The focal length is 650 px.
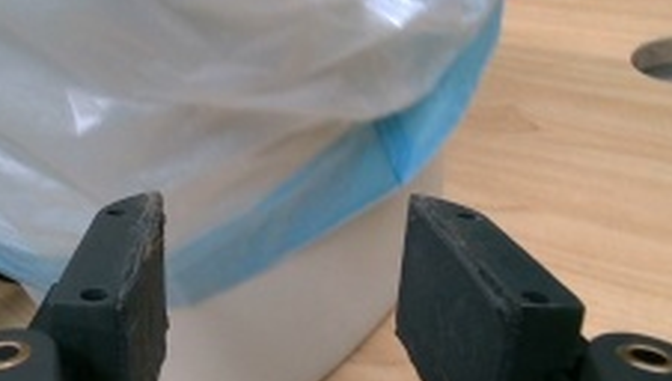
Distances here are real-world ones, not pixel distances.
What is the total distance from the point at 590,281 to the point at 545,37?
20.5 centimetres

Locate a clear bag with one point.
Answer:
(123, 16)

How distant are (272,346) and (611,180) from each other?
0.19 meters

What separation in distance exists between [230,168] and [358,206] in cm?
5.7

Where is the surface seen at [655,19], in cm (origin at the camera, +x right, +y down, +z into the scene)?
(19.0, -10.3, 43.3)

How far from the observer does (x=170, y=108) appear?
0.14 meters

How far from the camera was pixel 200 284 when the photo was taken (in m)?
0.18

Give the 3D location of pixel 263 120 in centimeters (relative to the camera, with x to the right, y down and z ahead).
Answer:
(-1.8, -1.7, 16.0)

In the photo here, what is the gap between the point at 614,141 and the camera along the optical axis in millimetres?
350

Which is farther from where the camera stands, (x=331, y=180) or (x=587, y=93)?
(x=587, y=93)

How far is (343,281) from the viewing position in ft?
0.77

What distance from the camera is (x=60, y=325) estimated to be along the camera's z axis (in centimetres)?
6.8

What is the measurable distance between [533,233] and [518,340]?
24.1 centimetres

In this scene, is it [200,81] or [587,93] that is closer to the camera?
[200,81]

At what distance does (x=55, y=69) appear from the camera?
0.13m

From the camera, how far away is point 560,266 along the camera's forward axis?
0.953 ft

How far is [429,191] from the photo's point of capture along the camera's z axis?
278mm
